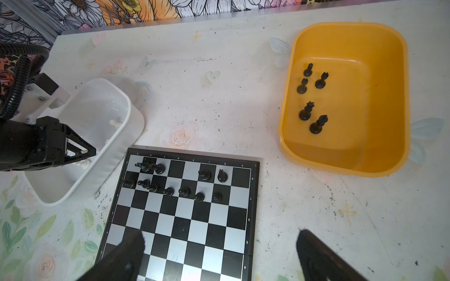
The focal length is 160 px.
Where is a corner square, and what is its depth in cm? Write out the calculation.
Position in the image: (241, 174)
Endpoints: (232, 176), (249, 178)
Apparent size = sqrt((249 - 232)^2 + (178 - 176)^2) = 17 px
Actual size ≈ 3.1 cm
Depth = focal length * actual size / apparent size = 160 * 3.1 / 17 = 29.2 cm
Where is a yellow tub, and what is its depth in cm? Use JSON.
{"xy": [361, 142], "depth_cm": 27.2}
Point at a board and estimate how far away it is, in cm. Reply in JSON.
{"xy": [199, 236], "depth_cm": 26.9}
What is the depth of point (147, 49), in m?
0.444
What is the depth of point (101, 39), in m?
0.500
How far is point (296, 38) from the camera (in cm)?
28.1
